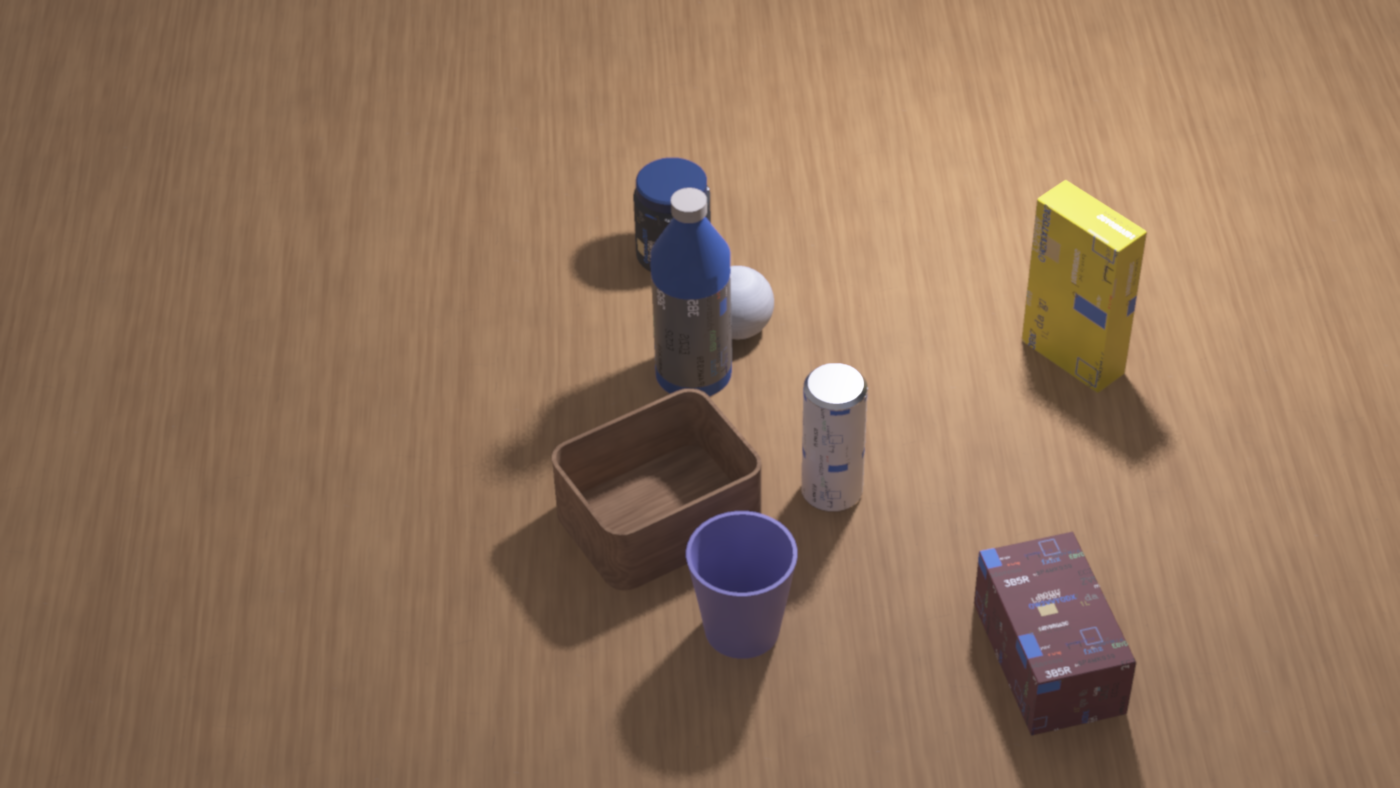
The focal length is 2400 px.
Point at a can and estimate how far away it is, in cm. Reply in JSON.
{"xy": [833, 437], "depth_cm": 198.0}
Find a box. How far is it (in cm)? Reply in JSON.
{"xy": [1053, 633], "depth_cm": 187.0}
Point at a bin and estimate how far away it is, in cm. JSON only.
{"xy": [652, 485], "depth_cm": 207.3}
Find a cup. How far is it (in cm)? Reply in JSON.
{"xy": [742, 567], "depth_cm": 195.9}
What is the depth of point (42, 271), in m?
2.28
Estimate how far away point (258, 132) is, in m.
2.42
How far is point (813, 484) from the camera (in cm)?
203.1
